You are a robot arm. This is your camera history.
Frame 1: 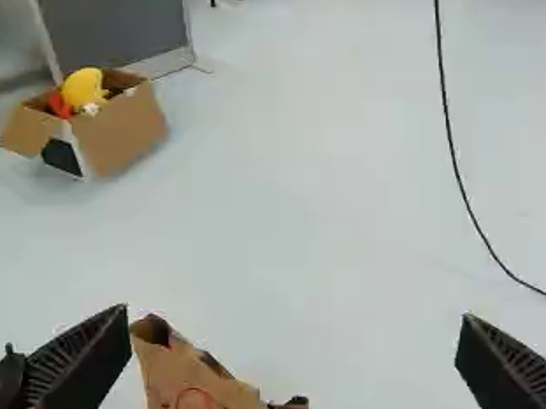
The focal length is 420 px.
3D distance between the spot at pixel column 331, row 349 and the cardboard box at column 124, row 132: 1.3 metres
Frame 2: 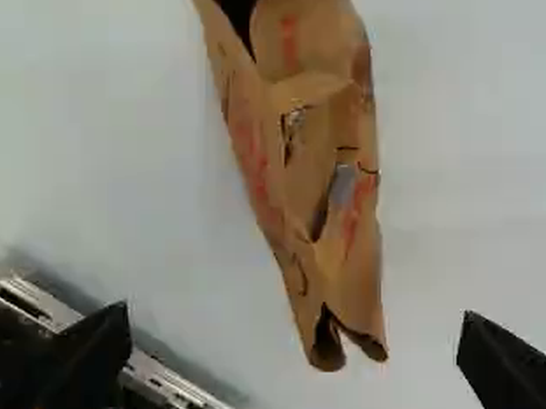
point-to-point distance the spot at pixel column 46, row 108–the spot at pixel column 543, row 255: 0.8 metres
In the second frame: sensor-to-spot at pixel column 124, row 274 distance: 0.7 metres
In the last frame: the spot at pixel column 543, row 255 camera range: 0.7 metres
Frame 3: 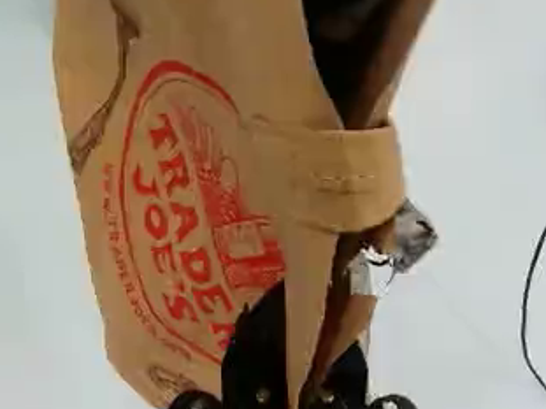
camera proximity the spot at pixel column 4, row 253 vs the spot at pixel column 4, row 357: the spot at pixel column 4, row 357
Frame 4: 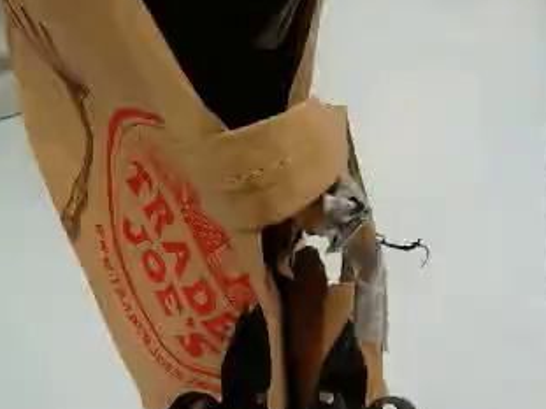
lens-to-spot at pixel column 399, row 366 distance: 1.1 metres
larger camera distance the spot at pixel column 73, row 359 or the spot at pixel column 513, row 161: the spot at pixel column 513, row 161
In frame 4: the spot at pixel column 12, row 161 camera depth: 1.8 metres
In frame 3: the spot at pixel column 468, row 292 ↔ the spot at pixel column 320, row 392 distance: 1.3 metres
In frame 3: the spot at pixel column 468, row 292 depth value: 1.3 metres
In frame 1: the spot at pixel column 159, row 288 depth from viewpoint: 1.4 metres
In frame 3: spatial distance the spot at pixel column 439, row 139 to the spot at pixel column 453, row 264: 0.6 metres
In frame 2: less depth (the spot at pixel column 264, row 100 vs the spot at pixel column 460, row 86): the spot at pixel column 264, row 100
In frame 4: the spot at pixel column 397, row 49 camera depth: 3.0 metres
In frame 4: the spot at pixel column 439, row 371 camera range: 1.1 metres
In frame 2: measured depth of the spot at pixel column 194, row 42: 0.6 metres
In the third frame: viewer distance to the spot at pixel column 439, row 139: 1.7 metres
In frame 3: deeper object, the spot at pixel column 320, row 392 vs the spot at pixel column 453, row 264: the spot at pixel column 453, row 264
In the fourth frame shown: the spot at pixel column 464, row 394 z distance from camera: 1.0 metres
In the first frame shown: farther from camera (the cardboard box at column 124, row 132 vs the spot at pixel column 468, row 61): the spot at pixel column 468, row 61
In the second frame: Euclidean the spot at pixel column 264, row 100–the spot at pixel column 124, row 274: 0.6 metres
